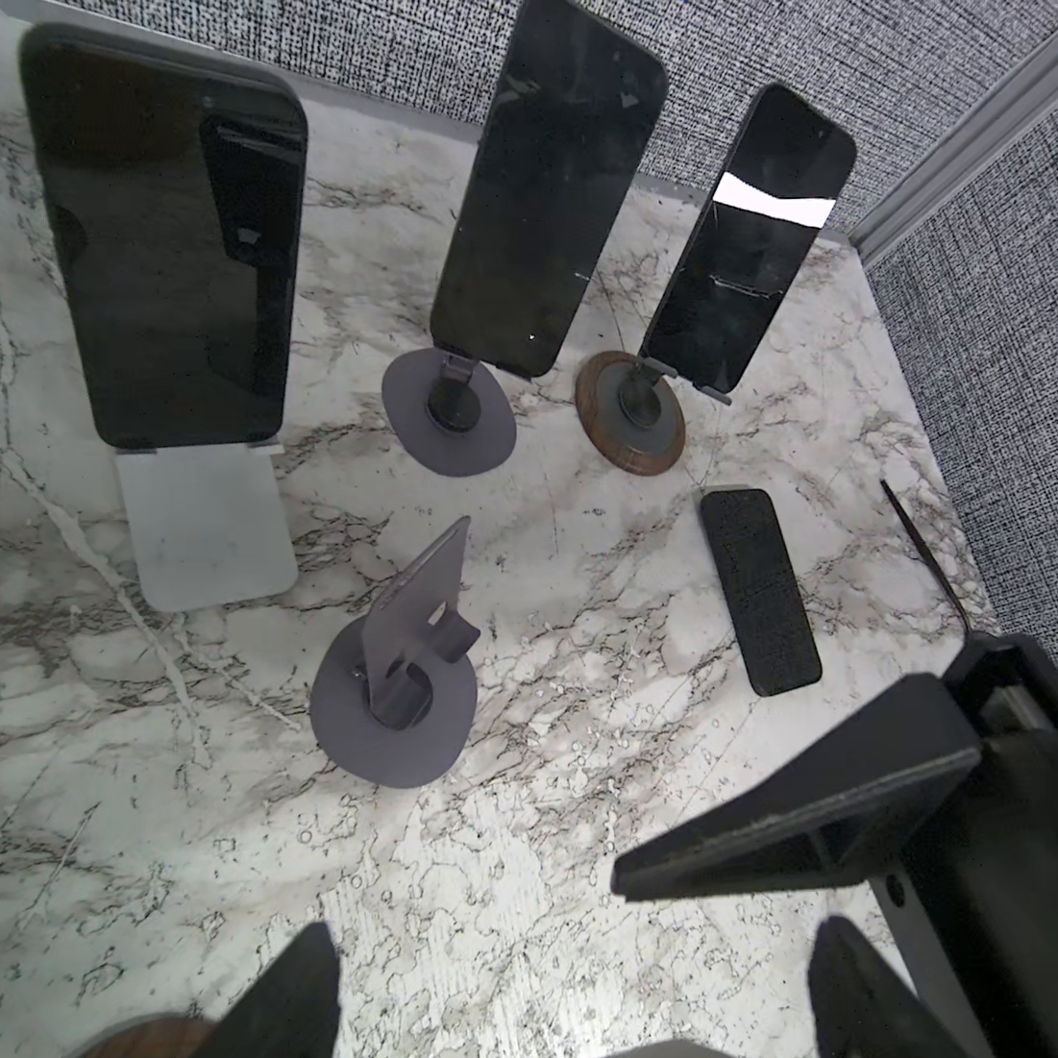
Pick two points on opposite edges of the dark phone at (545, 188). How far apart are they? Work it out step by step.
Real span ≈ 7.1 cm
Opposite edges: (472, 166), (619, 210)
Span in the image = √((619 - 472)² + (210 - 166)²) = 153 px
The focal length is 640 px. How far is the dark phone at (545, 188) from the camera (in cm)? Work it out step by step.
Depth = focal length · real span / span in the image = 640 · 7.1 / 153 = 29.7 cm
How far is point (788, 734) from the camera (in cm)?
46.1
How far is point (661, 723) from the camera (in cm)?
41.1
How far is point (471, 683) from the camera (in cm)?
35.5
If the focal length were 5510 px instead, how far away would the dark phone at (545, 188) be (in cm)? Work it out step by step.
Depth = focal length · real span / span in the image = 5510 · 7.1 / 153 = 255.7 cm
